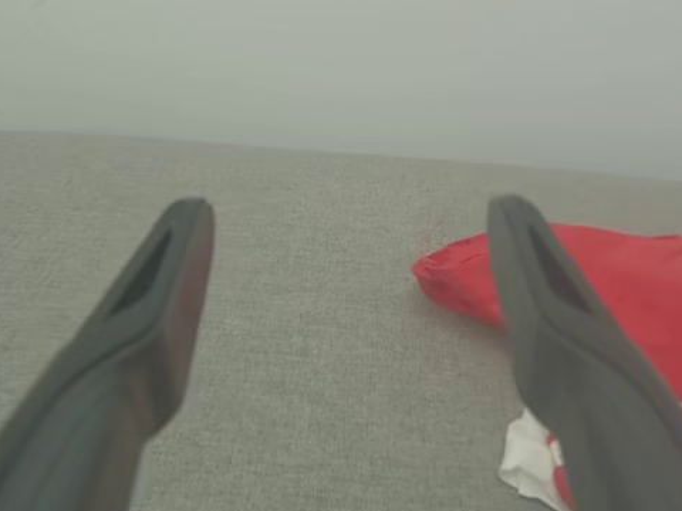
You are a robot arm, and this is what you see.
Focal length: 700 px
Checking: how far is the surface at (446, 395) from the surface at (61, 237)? Straight line: 21.5 cm.
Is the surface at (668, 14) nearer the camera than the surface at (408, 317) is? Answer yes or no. No.
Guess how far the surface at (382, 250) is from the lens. 37.1 cm, roughly.
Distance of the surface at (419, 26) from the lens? 58.5 cm.
